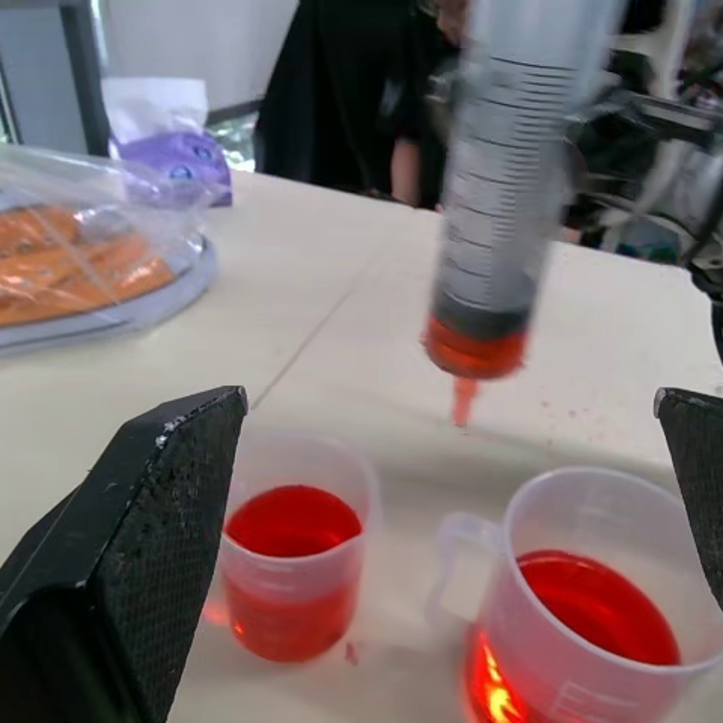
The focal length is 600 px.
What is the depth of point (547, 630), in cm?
19.8
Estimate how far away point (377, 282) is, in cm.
57.8
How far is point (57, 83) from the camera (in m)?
0.898
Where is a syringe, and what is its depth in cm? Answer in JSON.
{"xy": [506, 121], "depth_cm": 16.7}
